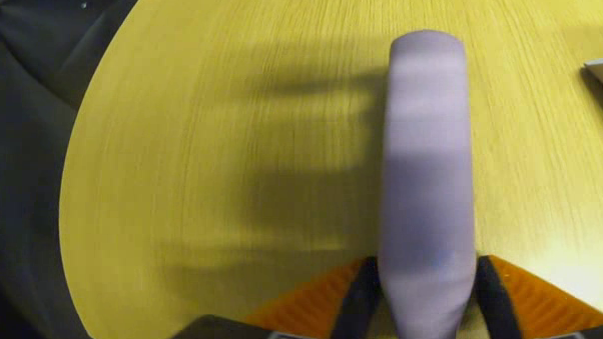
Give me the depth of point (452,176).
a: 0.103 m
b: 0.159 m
a

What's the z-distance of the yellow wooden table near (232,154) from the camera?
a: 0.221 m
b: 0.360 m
a

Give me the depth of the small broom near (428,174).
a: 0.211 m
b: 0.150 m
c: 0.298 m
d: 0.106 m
d

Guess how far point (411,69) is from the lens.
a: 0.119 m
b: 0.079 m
a

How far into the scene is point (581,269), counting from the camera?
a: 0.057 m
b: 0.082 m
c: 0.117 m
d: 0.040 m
c

